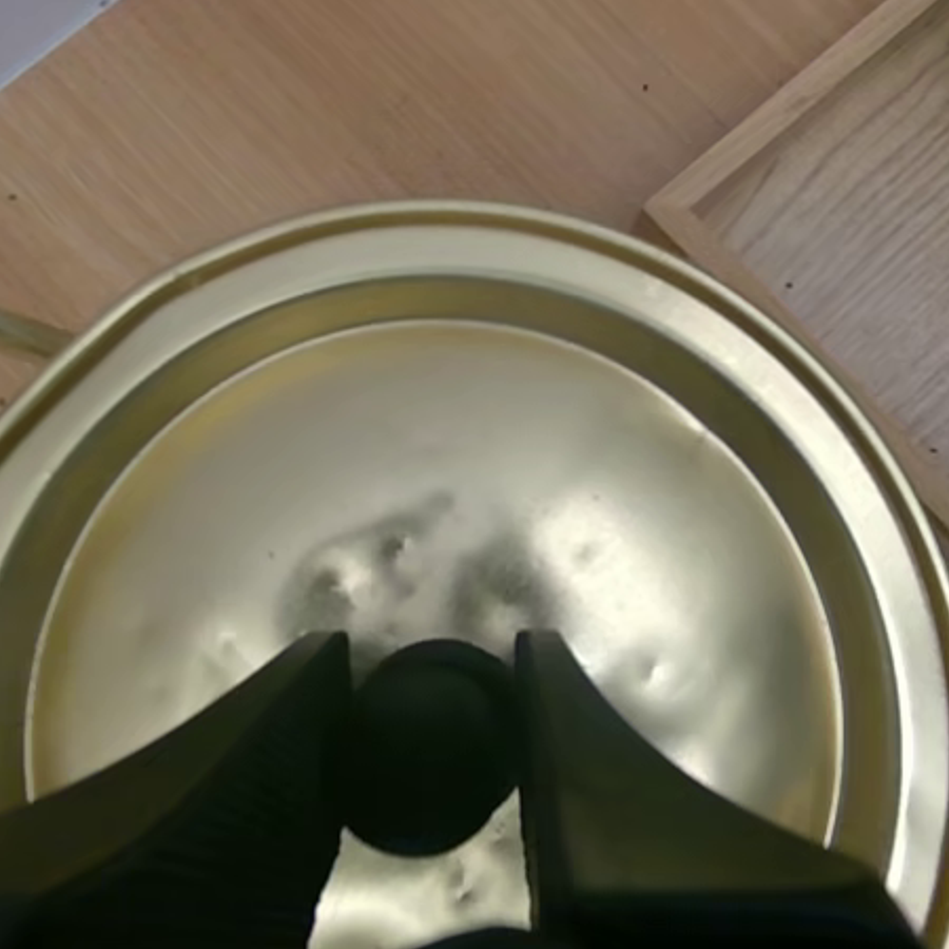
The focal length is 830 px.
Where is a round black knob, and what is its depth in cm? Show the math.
Pixel: (427, 756)
Edge pixels: (432, 640), (432, 855)
Span in the image = 855 − 640 = 215 px
Actual span ≈ 2.9 cm
Distance from the camera = focal length × actual span ÷ span in the image = 830 × 2.9 ÷ 215 = 11.2 cm
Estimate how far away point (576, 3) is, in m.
0.23
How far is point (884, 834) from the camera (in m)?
0.13
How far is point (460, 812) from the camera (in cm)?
11.2
